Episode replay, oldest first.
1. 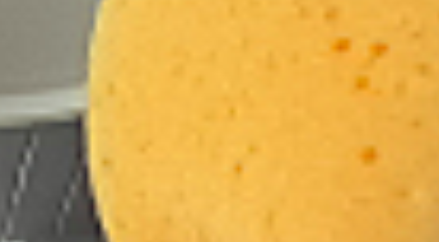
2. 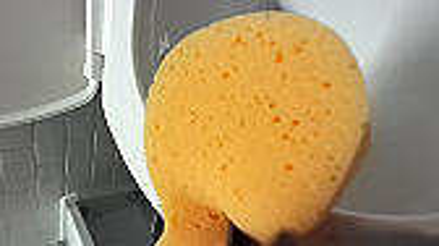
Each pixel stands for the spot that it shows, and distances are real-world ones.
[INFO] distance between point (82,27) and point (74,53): 0.038 m
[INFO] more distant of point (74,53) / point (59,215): point (59,215)
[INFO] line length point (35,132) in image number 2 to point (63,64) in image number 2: 0.430 m
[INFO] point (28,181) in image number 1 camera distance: 0.817 m
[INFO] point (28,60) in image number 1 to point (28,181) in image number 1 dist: 0.522 m
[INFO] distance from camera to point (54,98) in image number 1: 0.347 m
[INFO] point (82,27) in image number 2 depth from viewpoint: 0.311 m
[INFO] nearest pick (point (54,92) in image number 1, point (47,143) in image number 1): point (54,92) in image number 1
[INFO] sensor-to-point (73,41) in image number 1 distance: 0.339 m
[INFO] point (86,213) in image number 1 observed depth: 0.921 m
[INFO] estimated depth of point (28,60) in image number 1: 0.335 m
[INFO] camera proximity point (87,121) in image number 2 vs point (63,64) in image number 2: point (63,64) in image number 2
